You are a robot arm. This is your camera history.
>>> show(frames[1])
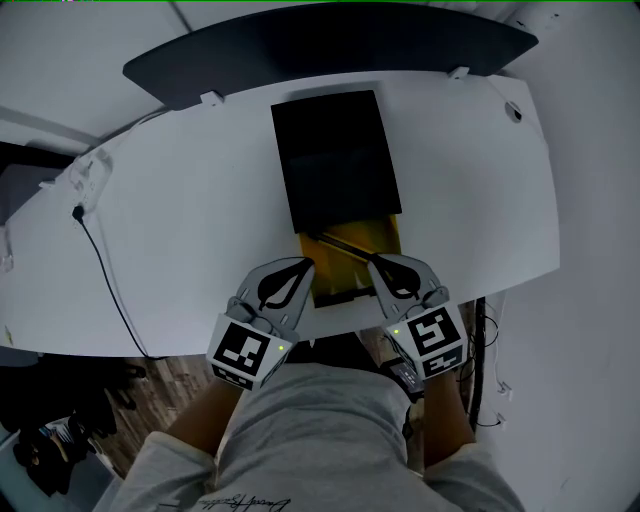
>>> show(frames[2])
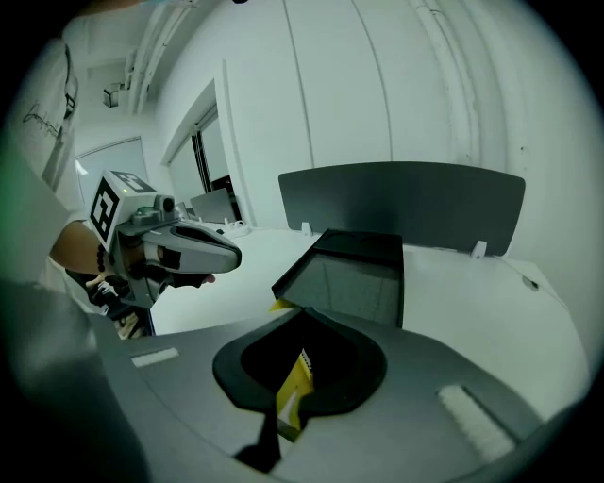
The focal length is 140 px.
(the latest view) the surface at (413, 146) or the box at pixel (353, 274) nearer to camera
the box at pixel (353, 274)
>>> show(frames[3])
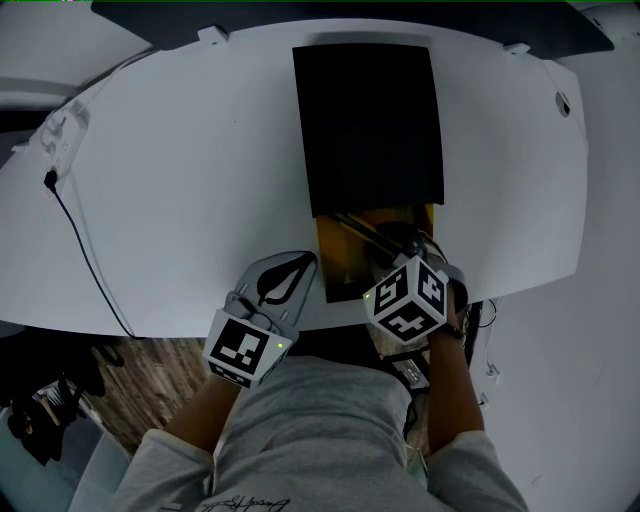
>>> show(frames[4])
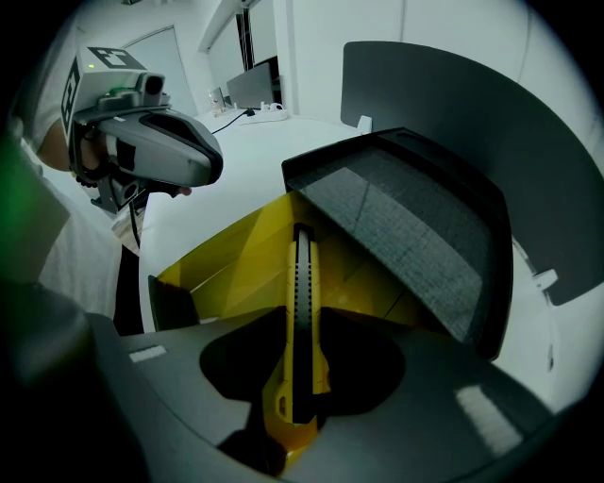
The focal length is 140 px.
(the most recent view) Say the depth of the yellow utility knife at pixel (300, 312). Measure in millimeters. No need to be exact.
approx. 102 mm
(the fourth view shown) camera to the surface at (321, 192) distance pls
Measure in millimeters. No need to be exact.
approx. 116 mm
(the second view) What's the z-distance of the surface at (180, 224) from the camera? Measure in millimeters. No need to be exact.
approx. 154 mm
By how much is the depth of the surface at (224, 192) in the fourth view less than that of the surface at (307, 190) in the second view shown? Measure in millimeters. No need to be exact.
266 mm
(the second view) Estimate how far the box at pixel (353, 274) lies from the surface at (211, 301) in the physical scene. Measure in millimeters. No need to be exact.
approx. 347 mm
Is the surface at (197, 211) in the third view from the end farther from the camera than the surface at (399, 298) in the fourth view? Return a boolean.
true
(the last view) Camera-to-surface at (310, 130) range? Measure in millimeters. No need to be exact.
approx. 363 mm
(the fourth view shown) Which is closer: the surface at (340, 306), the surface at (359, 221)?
the surface at (359, 221)
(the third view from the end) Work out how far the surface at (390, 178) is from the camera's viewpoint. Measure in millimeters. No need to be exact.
approx. 328 mm
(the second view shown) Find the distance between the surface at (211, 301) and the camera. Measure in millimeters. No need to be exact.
approx. 314 mm
